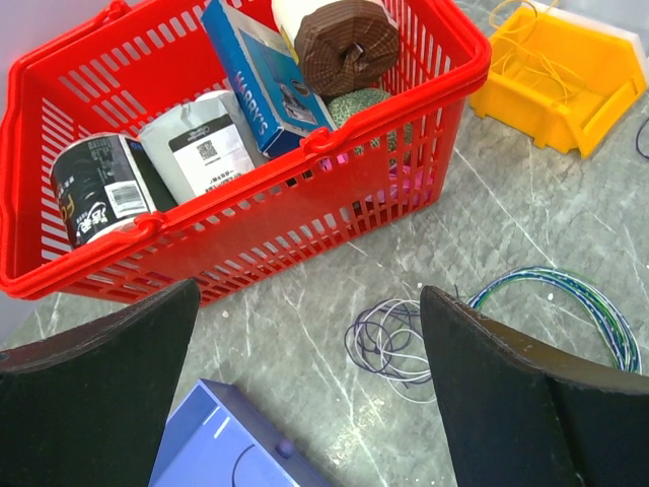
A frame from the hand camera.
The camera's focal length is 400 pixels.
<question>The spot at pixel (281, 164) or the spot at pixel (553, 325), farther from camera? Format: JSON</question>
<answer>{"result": "spot at pixel (553, 325)"}</answer>
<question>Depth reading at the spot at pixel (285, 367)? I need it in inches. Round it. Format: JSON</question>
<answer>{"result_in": 19}</answer>
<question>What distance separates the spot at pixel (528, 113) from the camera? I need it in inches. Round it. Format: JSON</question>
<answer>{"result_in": 19}</answer>
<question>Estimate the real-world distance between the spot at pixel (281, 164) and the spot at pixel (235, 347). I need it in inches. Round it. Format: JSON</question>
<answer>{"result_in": 12}</answer>
